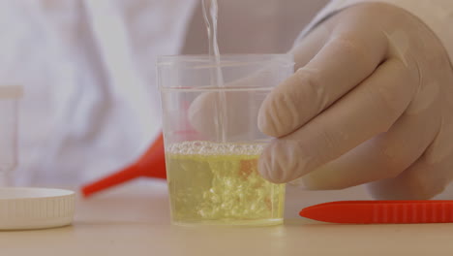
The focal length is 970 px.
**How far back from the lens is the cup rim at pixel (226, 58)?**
around 45.4 cm

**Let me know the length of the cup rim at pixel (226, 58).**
around 6.5 cm

